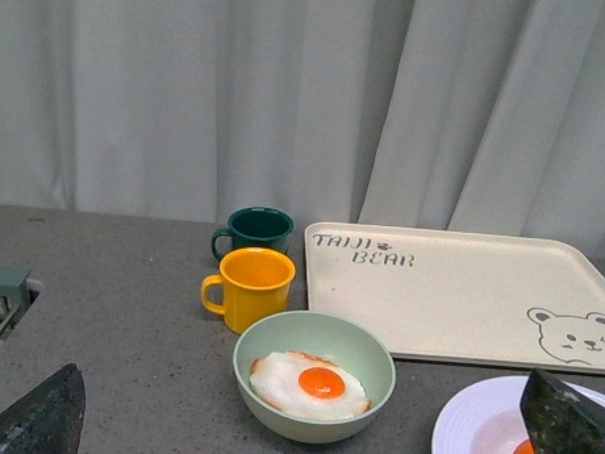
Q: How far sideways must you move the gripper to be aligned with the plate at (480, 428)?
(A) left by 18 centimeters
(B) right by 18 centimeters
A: B
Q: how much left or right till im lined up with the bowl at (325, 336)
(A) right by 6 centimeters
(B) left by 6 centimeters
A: A
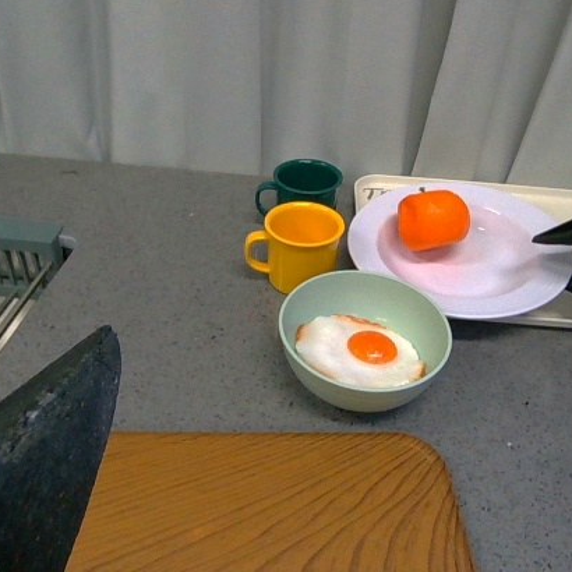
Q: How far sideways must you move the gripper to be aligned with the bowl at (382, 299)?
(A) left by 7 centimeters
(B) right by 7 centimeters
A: B
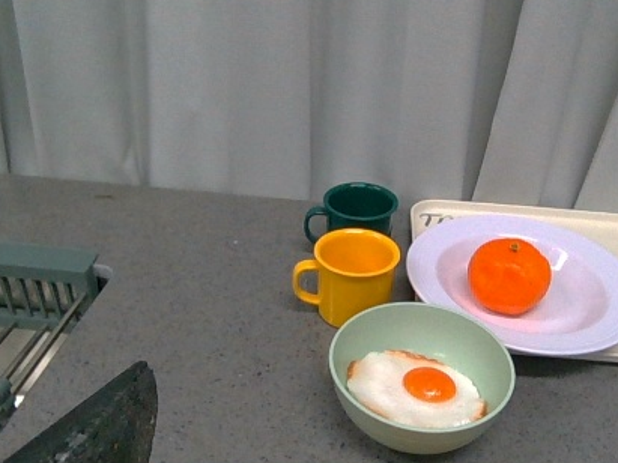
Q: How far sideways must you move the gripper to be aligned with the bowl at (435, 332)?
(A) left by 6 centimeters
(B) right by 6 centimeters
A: B
